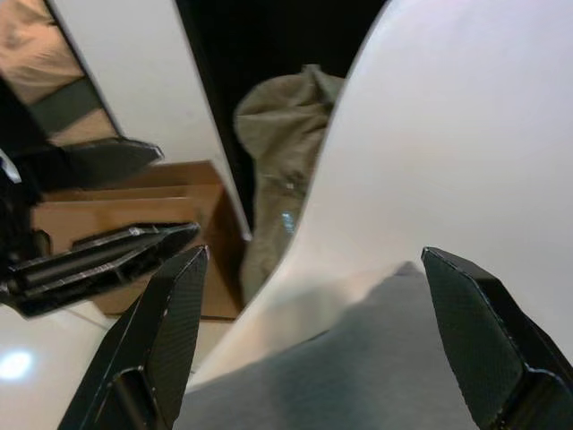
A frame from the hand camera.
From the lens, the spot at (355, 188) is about 42.3 centimetres away.
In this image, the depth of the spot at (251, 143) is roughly 55.6 centimetres.
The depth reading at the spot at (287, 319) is 45.4 centimetres.
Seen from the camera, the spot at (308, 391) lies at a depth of 32.9 centimetres.
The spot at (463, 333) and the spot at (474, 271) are 1.5 centimetres apart.
